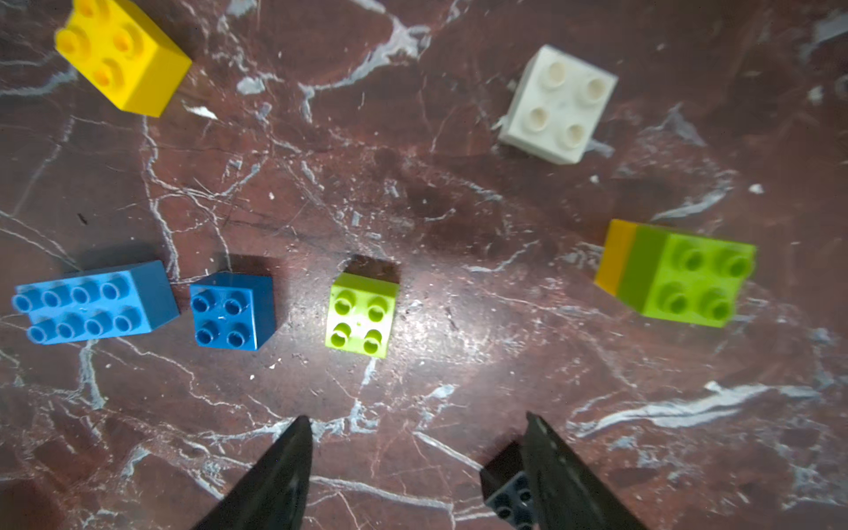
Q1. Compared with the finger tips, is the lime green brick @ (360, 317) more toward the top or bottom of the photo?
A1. The lime green brick @ (360, 317) is closer to the top edge than the finger tips.

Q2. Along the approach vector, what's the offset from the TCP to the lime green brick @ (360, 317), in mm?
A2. The lime green brick @ (360, 317): 57 mm.

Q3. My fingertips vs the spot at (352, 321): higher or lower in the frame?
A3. In the frame, the fingertips appear lower than the spot at (352, 321).

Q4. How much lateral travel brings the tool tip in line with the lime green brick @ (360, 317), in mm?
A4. My estimate is 29 mm to the left.

